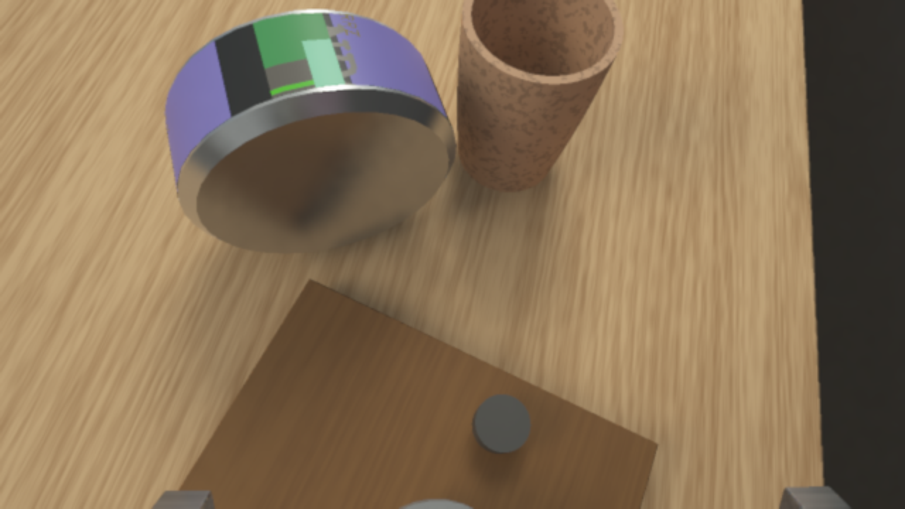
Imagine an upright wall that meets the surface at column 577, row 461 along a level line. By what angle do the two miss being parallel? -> approximately 90°
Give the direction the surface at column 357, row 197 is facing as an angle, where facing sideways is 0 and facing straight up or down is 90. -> approximately 0°
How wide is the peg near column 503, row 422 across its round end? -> approximately 1.7 cm
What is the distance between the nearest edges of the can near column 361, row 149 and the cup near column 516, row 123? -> approximately 0.9 cm
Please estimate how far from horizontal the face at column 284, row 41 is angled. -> approximately 1°
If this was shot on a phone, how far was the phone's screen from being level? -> approximately 23°
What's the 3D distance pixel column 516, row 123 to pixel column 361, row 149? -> approximately 5.3 cm
